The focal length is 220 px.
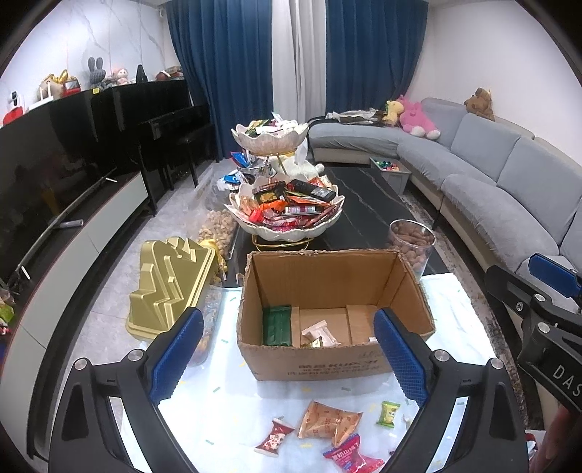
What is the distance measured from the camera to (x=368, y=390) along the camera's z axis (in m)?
0.287

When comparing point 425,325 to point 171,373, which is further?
point 425,325

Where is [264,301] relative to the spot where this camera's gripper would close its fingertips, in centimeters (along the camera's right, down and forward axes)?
(-4.3, 6.2, 26.2)

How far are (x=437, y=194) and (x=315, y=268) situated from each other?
1.267 metres

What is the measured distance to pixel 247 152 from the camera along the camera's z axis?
0.859 meters

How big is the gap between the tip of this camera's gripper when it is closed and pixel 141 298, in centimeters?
23.2

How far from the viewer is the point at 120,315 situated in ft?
2.772

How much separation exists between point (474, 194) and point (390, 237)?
2.904 feet

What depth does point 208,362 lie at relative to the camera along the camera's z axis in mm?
333

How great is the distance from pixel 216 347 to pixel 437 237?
4.518 ft

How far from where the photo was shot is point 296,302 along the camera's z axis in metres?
0.395

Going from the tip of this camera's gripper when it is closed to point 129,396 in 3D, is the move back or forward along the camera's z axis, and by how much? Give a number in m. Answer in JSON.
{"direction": "back", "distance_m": 0.086}

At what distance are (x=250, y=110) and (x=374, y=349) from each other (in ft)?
8.332

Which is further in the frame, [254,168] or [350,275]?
[254,168]

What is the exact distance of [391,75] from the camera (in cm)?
178.4

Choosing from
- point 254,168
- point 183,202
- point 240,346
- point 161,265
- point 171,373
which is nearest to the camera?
point 171,373

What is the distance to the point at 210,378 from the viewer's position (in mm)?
310

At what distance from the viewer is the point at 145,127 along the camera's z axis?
3.708ft

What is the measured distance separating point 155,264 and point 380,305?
38.7 centimetres

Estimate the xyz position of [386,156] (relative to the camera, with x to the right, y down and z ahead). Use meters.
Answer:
(0.831, -0.770, 1.654)

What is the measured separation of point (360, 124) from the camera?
5.711ft

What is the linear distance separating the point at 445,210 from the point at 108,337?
194.4 centimetres

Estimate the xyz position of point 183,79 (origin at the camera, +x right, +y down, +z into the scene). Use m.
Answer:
(-1.180, -1.885, 1.787)

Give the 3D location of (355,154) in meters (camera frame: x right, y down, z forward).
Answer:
(0.560, -0.773, 1.693)

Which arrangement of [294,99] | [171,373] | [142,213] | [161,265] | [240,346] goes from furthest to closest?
1. [294,99]
2. [142,213]
3. [161,265]
4. [240,346]
5. [171,373]

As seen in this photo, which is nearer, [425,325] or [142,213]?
[425,325]

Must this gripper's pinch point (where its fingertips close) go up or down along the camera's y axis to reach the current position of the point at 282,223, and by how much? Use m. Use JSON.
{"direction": "up", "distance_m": 0.085}
